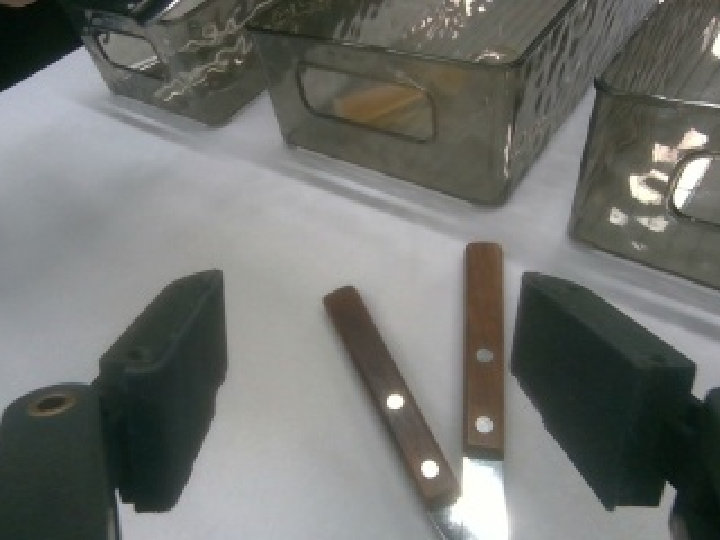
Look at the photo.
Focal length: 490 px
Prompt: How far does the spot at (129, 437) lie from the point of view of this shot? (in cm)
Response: 6.5 centimeters.

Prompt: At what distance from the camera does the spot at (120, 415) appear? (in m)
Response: 0.064 meters.

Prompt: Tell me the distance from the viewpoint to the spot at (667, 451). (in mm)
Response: 71 millimeters.

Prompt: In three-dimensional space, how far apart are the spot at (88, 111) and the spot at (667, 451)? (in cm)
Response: 44.7 centimeters.

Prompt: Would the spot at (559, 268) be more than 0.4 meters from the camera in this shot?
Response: No.

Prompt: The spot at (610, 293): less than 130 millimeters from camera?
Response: No.

